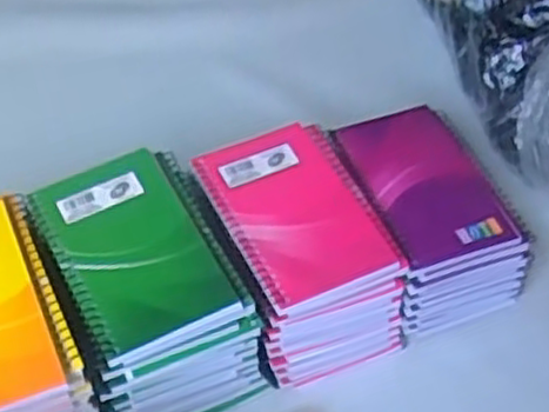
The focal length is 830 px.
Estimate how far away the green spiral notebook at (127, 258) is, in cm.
47.9
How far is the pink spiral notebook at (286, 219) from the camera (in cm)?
51.1
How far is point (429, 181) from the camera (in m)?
0.546
